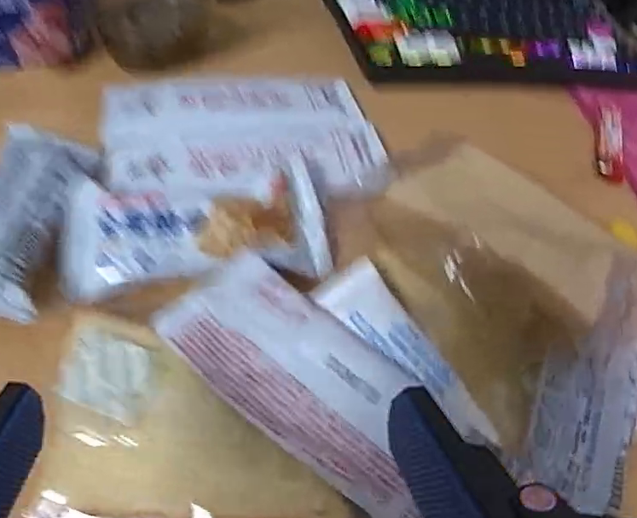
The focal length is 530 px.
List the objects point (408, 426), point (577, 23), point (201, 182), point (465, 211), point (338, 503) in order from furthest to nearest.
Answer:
point (577, 23), point (201, 182), point (465, 211), point (338, 503), point (408, 426)

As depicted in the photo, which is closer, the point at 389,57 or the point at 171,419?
the point at 171,419

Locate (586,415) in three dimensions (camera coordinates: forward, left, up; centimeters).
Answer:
(17.1, -10.2, -5.7)

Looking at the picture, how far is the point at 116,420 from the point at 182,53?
9.08 inches

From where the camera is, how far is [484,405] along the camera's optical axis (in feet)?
0.624

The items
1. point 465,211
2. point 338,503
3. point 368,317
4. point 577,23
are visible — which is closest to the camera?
point 338,503

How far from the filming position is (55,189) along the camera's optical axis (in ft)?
0.706

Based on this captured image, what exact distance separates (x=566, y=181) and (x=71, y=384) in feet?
0.990

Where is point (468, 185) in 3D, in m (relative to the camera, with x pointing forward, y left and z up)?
(0.235, -0.070, 0.033)

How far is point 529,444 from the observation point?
0.173 m

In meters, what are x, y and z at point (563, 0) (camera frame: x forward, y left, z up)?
(0.411, -0.241, 0.232)

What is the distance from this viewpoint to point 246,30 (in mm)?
350

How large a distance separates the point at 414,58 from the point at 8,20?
10.30 inches

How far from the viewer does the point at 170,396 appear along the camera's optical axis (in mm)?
172

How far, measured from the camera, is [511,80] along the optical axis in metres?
0.356

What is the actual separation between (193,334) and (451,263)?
0.112m

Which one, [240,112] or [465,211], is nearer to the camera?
[465,211]

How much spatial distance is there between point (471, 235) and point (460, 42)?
0.199 m

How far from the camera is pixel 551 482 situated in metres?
0.158

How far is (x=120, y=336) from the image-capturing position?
0.182 metres

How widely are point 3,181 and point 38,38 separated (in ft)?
0.407

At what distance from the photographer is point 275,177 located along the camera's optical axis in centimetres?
23.1

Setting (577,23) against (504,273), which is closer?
(504,273)
